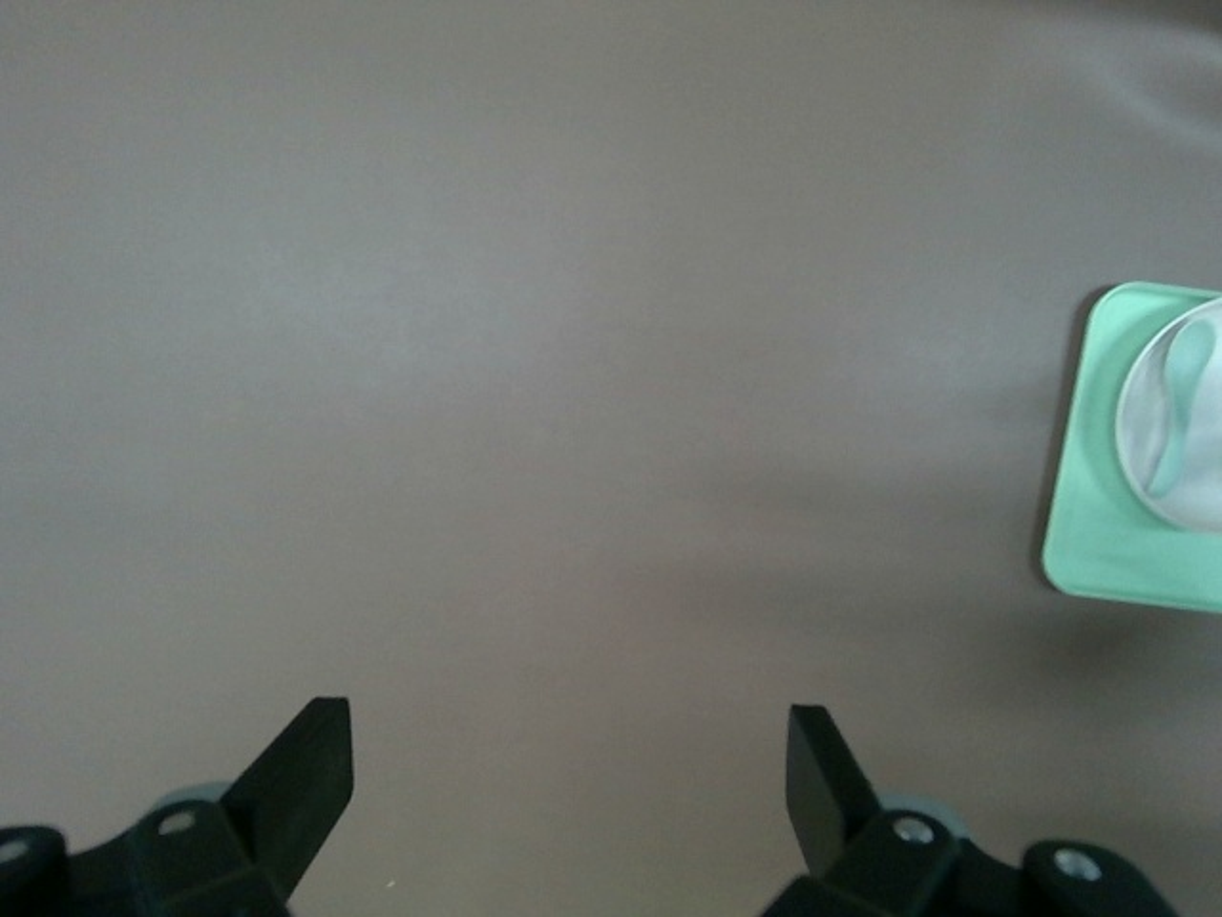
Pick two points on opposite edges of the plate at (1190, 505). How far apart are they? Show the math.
Actual size ≈ 16.6 cm
Edges: (1168, 323), (1168, 522)
Size in the image = 522 - 323 = 199 px
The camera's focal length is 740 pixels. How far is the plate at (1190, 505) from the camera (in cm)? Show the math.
Distance = focal length * actual size / size in the image = 740 * 16.6 / 199 = 61.7 cm
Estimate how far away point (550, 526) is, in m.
0.63
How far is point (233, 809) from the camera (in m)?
0.12
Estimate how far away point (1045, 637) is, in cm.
64.7
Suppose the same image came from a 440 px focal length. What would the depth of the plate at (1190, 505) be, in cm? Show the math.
Distance = focal length * actual size / size in the image = 440 * 16.6 / 199 = 36.7 cm
